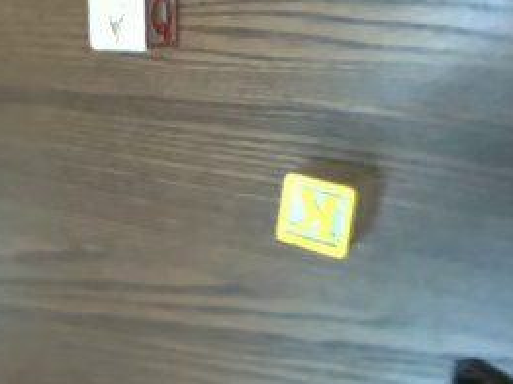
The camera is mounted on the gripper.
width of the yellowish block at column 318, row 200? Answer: Approx. 2.9 centimetres.
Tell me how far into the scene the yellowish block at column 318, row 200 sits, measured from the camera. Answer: Approx. 25.2 centimetres.
